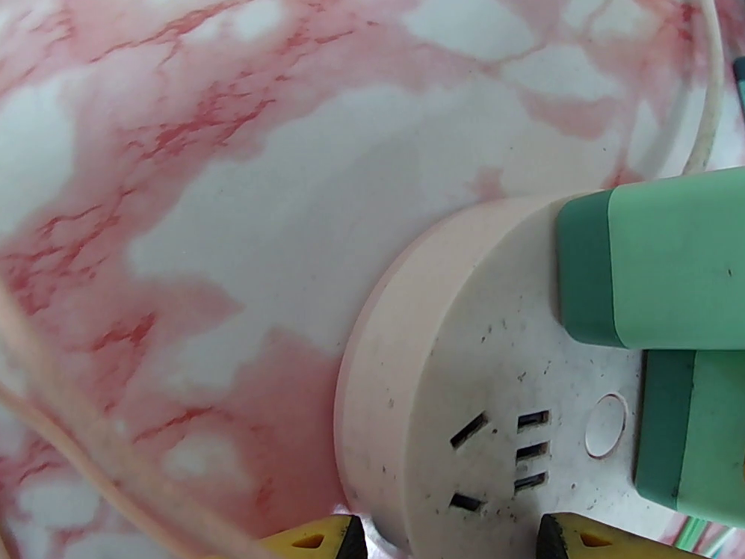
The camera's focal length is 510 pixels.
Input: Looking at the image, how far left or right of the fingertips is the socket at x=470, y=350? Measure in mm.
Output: right 9 millimeters
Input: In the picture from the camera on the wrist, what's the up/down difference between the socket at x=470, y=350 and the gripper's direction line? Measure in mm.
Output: up 37 millimeters
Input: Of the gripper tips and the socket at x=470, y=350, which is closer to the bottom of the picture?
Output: the gripper tips
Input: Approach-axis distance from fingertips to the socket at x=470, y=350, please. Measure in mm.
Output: 6 millimeters
